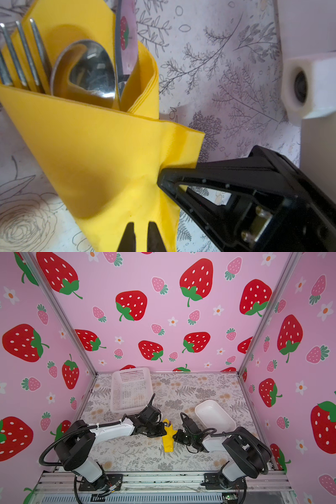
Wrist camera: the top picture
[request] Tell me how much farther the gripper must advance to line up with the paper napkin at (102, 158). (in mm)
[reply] 24 mm
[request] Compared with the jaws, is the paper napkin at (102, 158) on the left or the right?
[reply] Left
